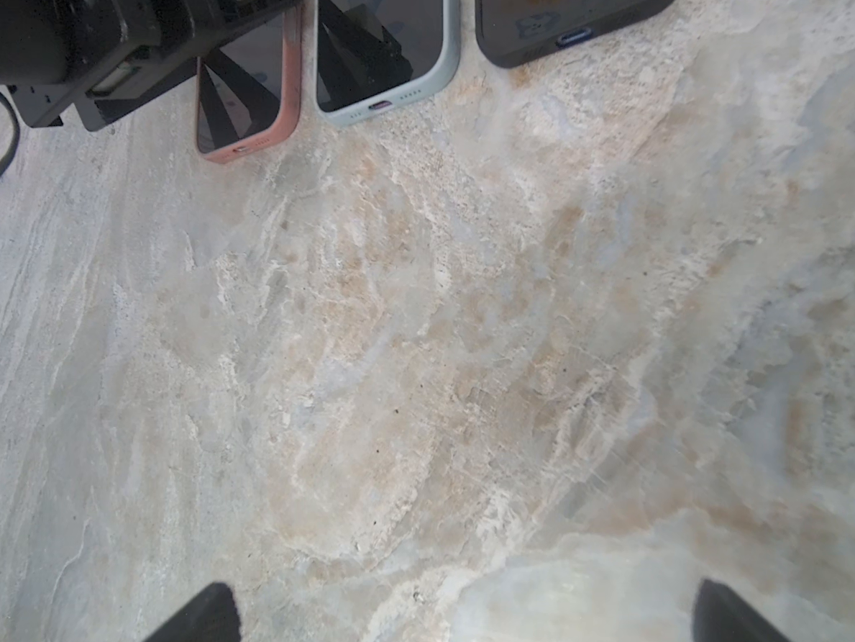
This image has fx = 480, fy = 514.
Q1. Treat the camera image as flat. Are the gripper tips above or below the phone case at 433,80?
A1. Below.

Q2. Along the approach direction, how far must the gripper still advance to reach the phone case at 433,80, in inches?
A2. 6.1 inches.

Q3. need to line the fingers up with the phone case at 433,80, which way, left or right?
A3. left

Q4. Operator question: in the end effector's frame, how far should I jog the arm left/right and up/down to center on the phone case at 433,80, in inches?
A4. Left 0.4 inches and up 3.4 inches.

